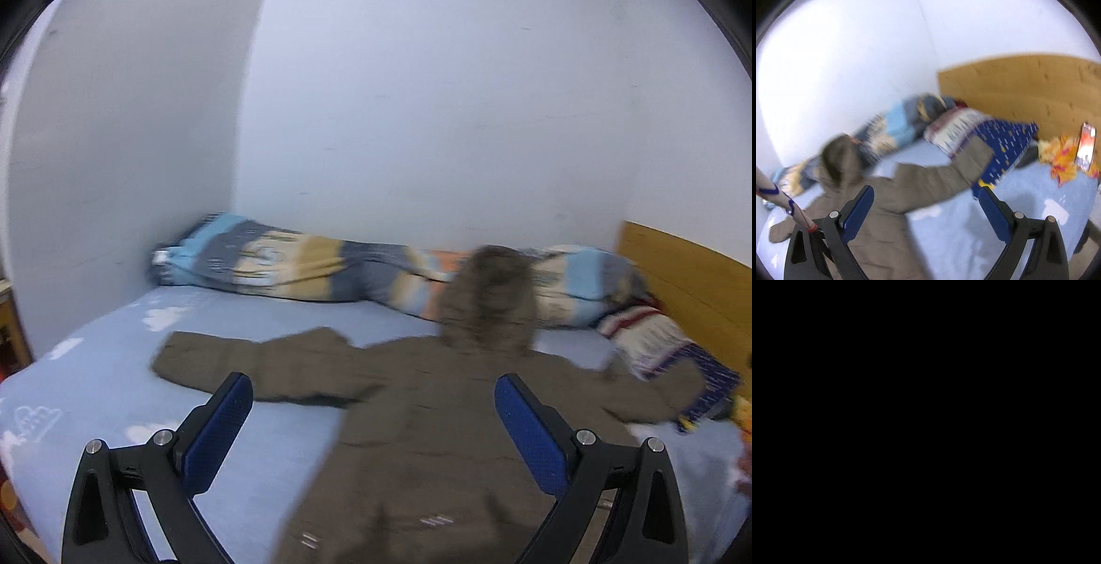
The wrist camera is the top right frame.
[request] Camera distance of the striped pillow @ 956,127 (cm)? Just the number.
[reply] 66.3
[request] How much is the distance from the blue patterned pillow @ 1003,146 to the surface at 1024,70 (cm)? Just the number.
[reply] 39.0
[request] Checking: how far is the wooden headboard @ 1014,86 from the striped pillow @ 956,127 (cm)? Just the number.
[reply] 38.6
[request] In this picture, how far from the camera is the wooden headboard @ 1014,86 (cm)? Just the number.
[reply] 49.3
